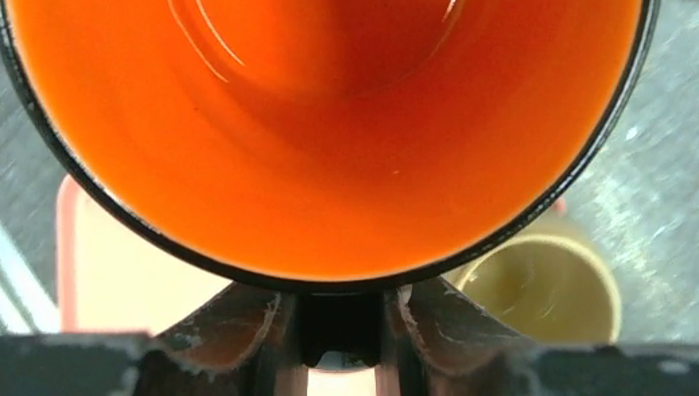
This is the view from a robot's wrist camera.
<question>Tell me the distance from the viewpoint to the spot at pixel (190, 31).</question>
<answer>approximately 0.128 m</answer>
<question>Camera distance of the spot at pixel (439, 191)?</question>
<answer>approximately 0.102 m</answer>
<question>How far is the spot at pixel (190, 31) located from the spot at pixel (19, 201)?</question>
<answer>approximately 0.290 m</answer>
